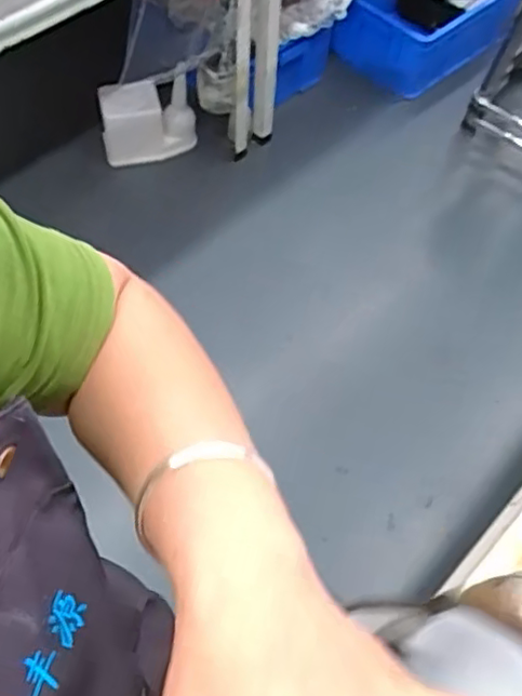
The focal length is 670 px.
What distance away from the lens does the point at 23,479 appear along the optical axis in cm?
23.7

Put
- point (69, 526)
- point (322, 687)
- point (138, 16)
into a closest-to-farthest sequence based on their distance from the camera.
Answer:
1. point (322, 687)
2. point (69, 526)
3. point (138, 16)

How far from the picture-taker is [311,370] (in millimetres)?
1749

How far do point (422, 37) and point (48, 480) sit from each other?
6.672 feet

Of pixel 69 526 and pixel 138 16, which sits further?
pixel 138 16

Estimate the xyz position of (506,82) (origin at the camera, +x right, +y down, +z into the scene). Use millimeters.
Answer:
(751, -804, 2129)

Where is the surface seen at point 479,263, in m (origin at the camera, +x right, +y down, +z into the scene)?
(0.590, -0.222, 1.842)

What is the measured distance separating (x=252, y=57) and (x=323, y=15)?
24.7 centimetres

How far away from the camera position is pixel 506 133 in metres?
1.93

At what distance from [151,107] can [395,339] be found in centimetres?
87.0

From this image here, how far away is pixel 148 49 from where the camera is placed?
1.59 meters

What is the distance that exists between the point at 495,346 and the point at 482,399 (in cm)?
14.2

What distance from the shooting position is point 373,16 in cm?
195.7

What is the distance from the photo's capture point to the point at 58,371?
0.29m

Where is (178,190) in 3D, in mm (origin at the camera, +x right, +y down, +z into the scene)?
(-228, -428, 1882)

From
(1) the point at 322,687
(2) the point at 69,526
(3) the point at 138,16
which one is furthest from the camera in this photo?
(3) the point at 138,16

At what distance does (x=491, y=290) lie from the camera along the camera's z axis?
1771 mm

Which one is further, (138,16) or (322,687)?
(138,16)

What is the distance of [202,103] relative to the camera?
5.603 ft

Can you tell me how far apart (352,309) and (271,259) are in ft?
0.88

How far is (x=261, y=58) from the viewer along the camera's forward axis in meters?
1.73

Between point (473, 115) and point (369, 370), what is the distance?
0.82 m
